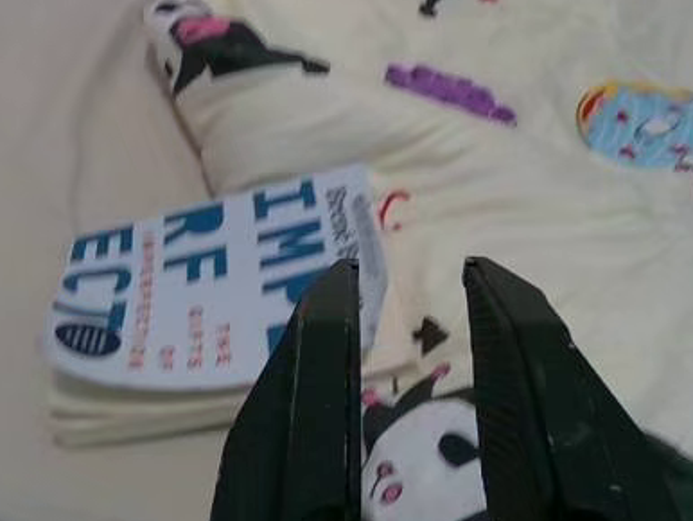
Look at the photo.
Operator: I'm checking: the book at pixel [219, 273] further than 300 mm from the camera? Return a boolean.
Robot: True
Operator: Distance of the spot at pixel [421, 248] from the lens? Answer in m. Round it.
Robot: 0.44 m
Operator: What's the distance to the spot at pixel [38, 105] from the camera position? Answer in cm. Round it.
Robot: 56 cm
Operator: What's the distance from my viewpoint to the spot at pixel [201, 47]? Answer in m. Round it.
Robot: 0.51 m
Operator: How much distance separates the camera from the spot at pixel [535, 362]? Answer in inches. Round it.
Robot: 3 in
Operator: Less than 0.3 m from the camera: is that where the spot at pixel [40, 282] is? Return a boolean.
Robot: False
